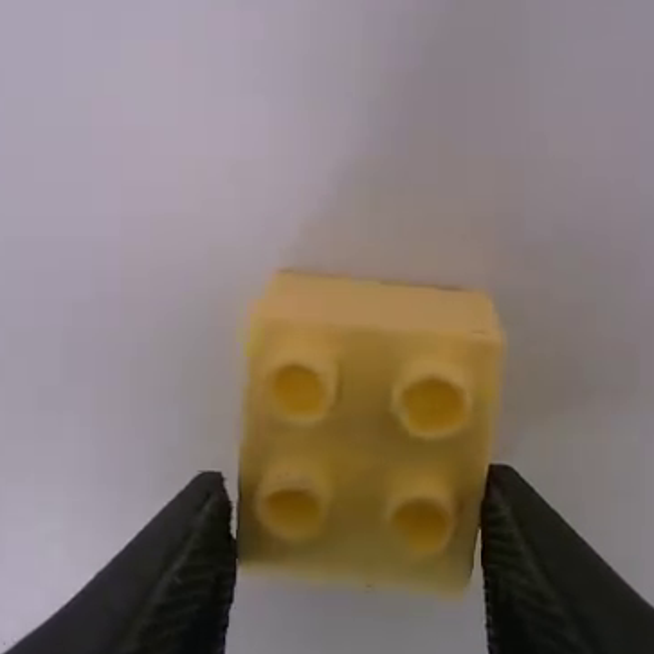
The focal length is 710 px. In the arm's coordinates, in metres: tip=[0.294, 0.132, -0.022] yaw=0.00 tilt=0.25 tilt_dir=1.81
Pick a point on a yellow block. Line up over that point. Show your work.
Yellow block: at (375, 429)
Going straight down, the gripper lands at: (358, 508)
Error right in the picture ≈ 0.002 m
Error up in the picture ≈ 0.015 m
Picture right, in the arm's axes = (cos(yaw), sin(yaw)) = (cos(0.00), sin(0.00)) = (1.000, 0.000)
Picture up, in the arm's axes = (-sin(yaw), cos(yaw)) = (0.000, 1.000)
Move = error right × picture right + error up × picture up = 0.002 × (1.000, 0.000) + 0.015 × (0.000, 1.000) = (0.002, 0.015) m
Target = tip + move = (0.294, 0.132) + (0.002, 0.015) = (0.296, 0.147) m
Distance to move = √(0.002² + 0.015²) = 0.015 m
Lined up before the move (within 0.02 m)? 0.015 < 0.02, so yes
